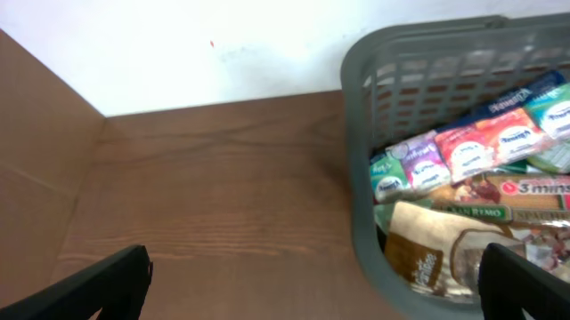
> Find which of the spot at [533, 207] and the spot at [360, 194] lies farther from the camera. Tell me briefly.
The farther one is the spot at [533, 207].
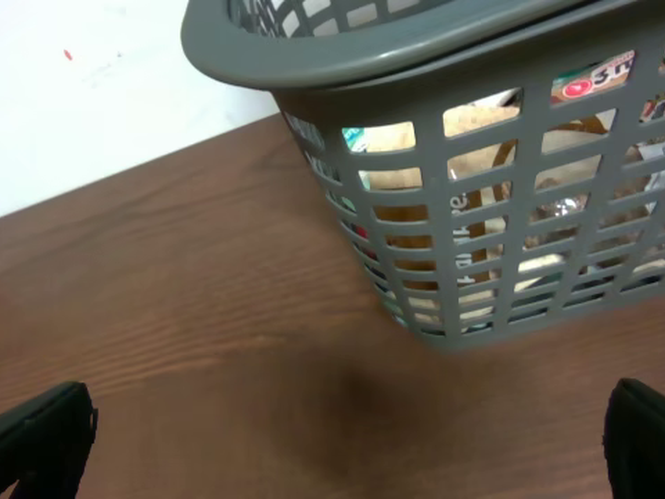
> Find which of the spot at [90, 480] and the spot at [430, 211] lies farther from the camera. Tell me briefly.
The farther one is the spot at [90, 480].
